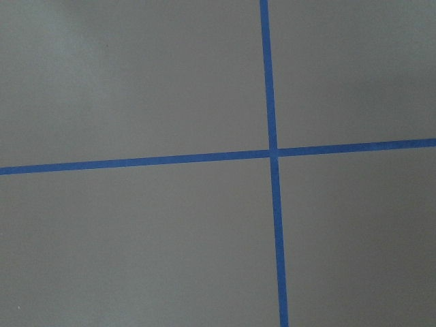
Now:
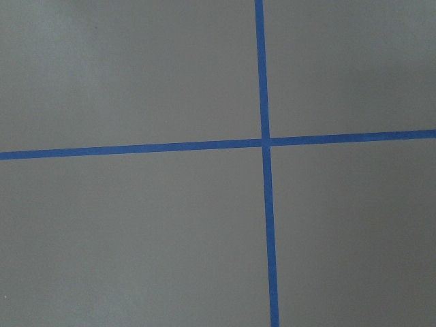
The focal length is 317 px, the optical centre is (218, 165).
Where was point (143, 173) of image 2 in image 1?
[153, 185]
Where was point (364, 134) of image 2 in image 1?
[372, 143]
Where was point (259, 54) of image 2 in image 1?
[265, 67]
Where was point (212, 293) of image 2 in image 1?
[223, 304]
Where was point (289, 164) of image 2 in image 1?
[298, 174]
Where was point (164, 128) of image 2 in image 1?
[173, 141]
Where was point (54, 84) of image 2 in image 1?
[67, 99]
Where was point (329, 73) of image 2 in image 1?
[335, 84]
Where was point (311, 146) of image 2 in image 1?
[319, 156]
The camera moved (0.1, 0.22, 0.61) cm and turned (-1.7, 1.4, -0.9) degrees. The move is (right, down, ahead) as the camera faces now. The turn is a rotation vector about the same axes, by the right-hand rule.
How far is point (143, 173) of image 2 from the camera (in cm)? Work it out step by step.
In image 1: (153, 185)
Lens distortion: small
Without the rotation = (153, 185) rotated by (1.7, -1.4, 0.9) degrees = (145, 175)
Shift in x = 145 − 143 = 2 px, too small to triangulate
Estimated depth ≈ 39.5 cm
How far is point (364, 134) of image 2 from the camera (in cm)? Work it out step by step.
In image 1: (372, 143)
Lens distortion: small
Without the rotation = (372, 143) rotated by (1.7, -1.4, 0.9) degrees = (363, 136)
Shift in y = 136 − 134 = 2 px, too small to triangulate
Estimated depth ≈ 37.4 cm
